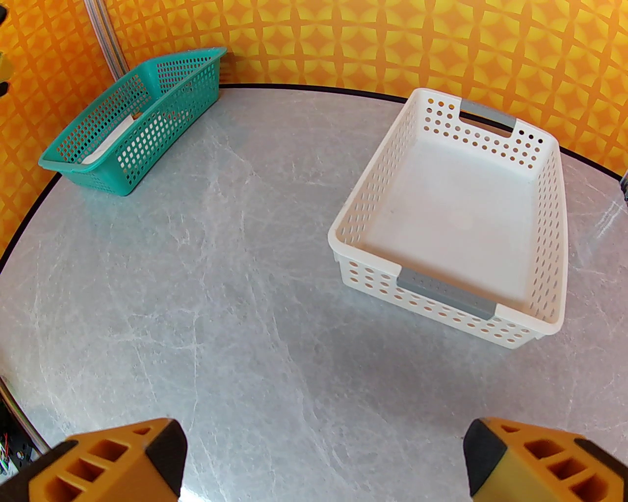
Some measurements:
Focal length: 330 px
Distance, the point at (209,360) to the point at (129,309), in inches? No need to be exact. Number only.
5
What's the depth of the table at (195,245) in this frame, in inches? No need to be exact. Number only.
15
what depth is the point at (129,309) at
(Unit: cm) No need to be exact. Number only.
34
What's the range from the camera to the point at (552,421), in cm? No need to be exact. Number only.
23
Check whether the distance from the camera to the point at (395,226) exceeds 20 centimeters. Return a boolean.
true
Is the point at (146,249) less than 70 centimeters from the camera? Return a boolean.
true
